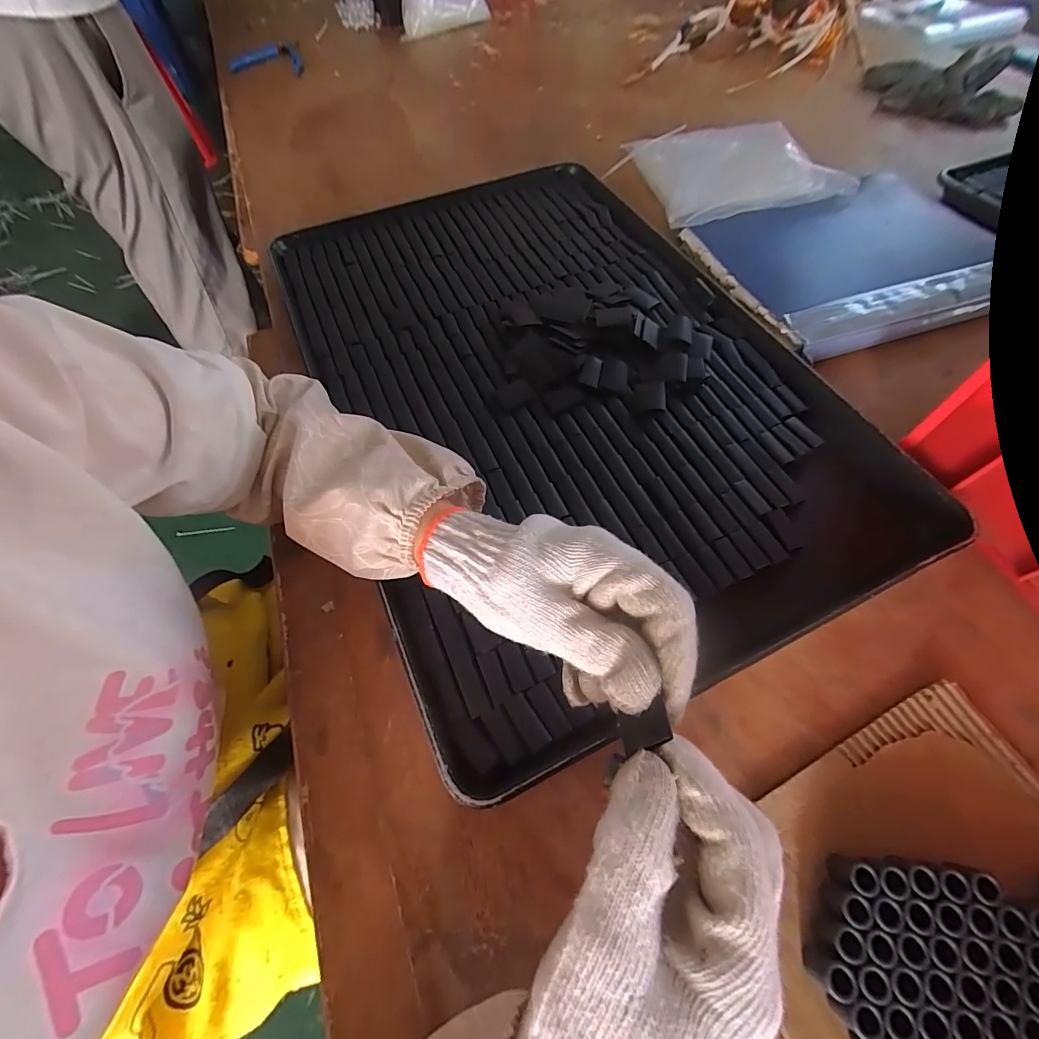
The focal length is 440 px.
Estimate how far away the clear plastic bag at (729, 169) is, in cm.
54.7
